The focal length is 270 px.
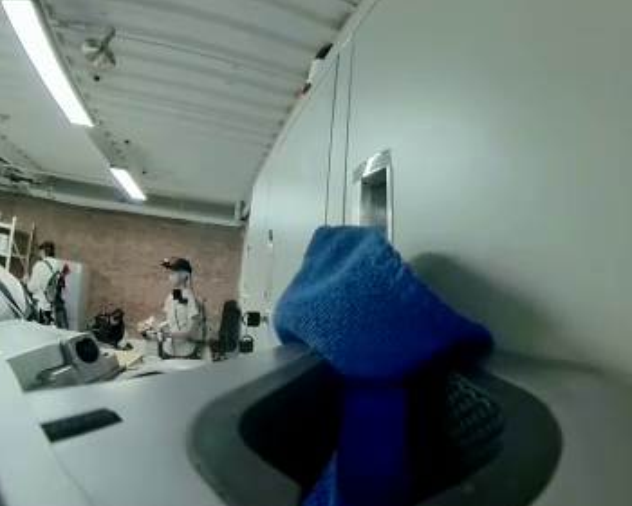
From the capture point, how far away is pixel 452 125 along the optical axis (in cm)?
9.3

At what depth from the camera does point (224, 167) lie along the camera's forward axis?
342.6 centimetres

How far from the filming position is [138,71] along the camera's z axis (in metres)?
1.63

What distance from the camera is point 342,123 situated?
202 millimetres

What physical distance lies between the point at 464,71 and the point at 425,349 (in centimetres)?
10.8

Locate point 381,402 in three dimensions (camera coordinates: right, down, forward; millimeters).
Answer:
(19, 48, 82)

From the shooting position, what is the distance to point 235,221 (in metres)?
5.20

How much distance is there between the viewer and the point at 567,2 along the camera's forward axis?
3.9cm

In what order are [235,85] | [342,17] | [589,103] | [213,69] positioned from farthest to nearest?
[235,85] > [213,69] > [342,17] > [589,103]

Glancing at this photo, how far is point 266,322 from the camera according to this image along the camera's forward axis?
0.41 meters

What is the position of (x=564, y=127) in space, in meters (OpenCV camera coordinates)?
(0.068, -0.033, 0.051)

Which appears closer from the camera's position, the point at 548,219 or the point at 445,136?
the point at 548,219

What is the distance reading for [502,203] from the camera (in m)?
0.07

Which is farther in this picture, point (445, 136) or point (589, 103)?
point (445, 136)

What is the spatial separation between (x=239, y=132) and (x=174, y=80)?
0.85 m

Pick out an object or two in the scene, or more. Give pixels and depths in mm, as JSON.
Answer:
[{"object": "cloth", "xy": [365, 331], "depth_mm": 83}]

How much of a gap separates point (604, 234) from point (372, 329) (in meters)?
0.07

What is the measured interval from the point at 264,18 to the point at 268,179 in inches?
51.77
